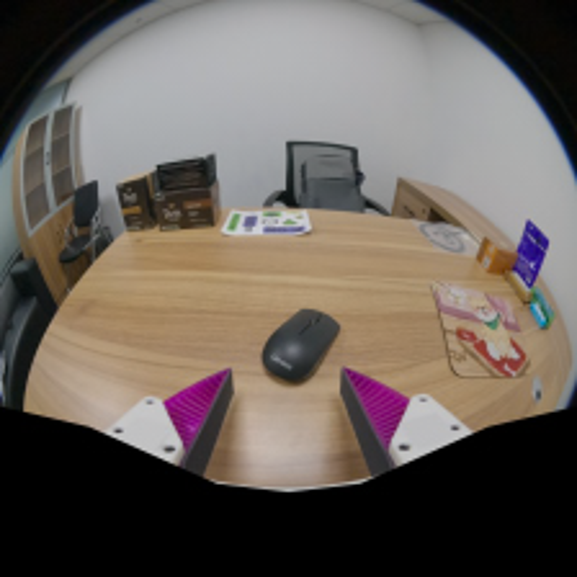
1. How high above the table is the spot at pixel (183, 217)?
0.031m.
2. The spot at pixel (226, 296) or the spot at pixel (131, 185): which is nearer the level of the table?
The spot at pixel (226, 296).
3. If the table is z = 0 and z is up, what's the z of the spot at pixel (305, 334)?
0.029m.
